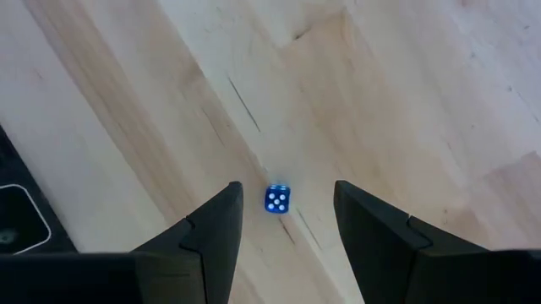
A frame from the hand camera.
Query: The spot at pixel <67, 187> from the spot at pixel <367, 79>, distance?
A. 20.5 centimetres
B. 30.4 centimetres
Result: A. 20.5 centimetres
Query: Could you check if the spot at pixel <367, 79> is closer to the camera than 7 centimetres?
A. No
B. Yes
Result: A. No
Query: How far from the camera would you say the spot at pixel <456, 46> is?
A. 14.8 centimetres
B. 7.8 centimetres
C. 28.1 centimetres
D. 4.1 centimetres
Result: A. 14.8 centimetres
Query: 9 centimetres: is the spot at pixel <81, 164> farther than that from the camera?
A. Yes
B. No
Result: A. Yes
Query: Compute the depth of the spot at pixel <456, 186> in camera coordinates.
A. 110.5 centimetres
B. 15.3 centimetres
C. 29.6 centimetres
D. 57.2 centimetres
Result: B. 15.3 centimetres
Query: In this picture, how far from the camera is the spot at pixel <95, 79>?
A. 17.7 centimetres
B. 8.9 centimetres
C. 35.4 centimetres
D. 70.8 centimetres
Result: A. 17.7 centimetres
